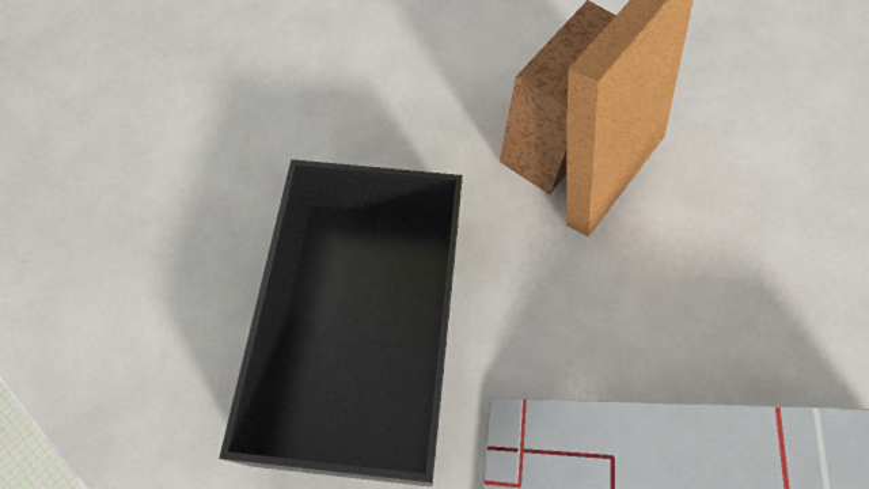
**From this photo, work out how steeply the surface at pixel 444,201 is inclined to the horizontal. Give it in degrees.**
90

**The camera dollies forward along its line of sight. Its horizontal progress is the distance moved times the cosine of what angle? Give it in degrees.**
66

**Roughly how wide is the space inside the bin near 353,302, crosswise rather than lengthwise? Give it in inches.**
2.8

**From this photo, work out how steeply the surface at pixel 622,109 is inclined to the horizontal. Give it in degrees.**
77

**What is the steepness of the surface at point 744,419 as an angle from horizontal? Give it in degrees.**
28

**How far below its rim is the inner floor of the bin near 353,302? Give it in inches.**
1.5

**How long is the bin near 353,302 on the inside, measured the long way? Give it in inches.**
4.8

